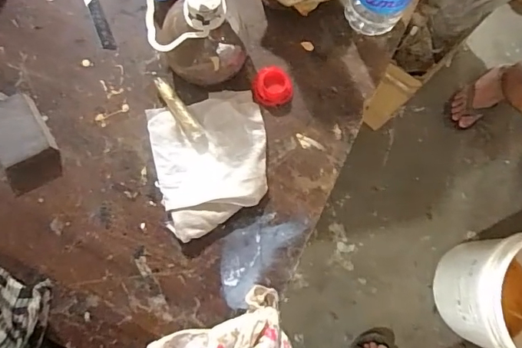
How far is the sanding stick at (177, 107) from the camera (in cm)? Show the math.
Endpoints: (156, 76), (204, 146)
Actual span: about 9.2 cm
Apparent span = sqrt((204 - 156)^2 + (146 - 76)^2) = 85 px
Focal length: about 450 px
Distance from the camera = focal length * actual span / apparent span = 450 * 9.2 / 85 = 48.7 cm
